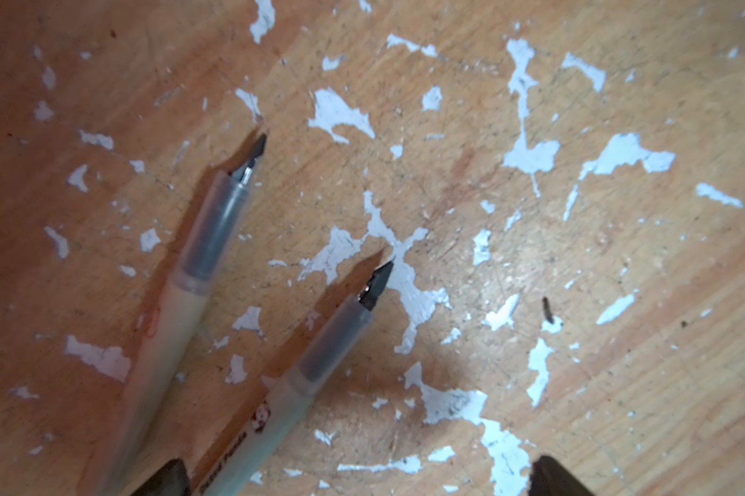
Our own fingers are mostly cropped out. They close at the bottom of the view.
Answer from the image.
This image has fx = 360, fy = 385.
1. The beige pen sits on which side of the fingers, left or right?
left
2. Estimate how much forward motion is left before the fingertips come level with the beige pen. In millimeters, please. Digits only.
19
